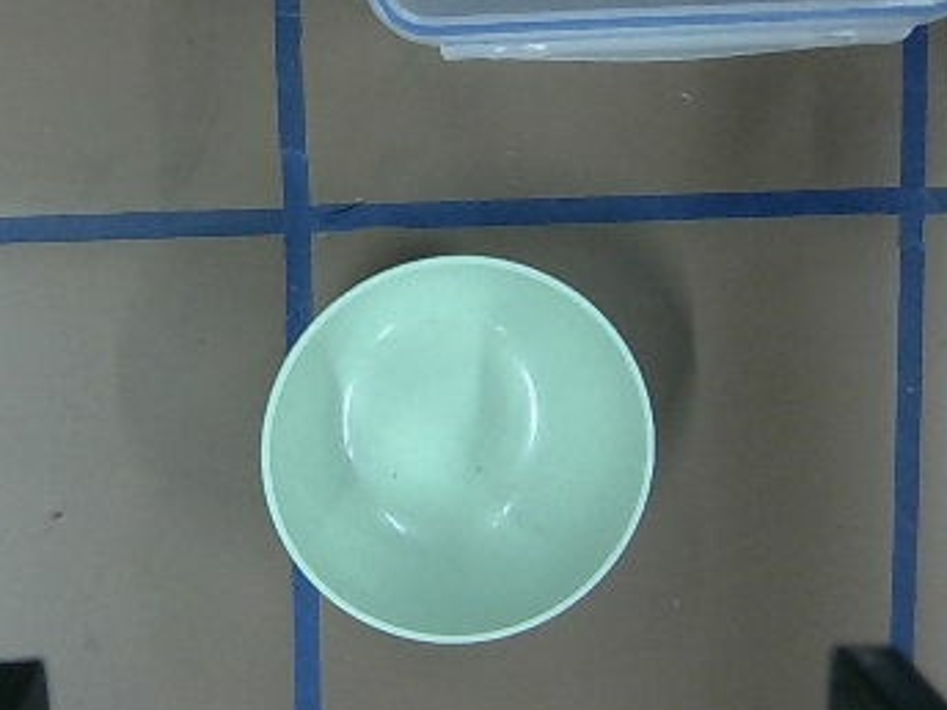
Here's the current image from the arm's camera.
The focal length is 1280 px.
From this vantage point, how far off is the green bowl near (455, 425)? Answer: About 480mm
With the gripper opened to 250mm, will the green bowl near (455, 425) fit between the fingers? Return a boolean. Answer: True
